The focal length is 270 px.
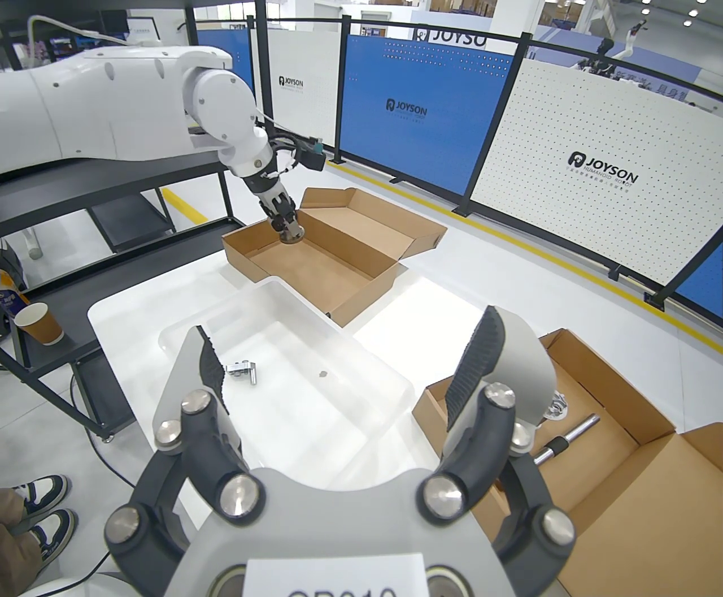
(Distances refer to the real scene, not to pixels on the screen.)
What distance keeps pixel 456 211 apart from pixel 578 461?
1.92 meters

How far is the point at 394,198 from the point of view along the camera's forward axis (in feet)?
6.90

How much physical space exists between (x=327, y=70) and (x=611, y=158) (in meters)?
2.11

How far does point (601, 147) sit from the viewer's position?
1338 millimetres

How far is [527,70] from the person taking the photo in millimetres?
1401

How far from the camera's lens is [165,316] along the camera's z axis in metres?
0.47

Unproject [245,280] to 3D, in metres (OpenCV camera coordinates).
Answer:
(-0.216, -0.021, 0.544)

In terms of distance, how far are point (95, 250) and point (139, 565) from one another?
211.5cm

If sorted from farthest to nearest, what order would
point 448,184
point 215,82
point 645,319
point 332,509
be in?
point 448,184 > point 645,319 > point 215,82 > point 332,509

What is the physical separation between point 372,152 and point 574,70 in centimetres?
137.9

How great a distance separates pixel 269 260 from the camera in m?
0.60

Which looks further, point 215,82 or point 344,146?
point 344,146

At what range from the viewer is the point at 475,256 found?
1666 millimetres

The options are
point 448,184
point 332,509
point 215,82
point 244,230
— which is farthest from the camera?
point 448,184

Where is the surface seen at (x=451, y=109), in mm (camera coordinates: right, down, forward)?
(643, -1189, 1724)

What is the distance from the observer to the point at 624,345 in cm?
122.2

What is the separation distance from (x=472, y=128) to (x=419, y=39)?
0.73 m

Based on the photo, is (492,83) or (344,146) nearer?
(492,83)

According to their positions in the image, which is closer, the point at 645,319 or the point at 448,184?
the point at 645,319

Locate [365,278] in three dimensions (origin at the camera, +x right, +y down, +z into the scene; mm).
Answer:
(24, -25, 585)

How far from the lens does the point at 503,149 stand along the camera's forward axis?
164.0cm

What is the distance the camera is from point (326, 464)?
13.10 inches

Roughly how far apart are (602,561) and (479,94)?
2.07 metres
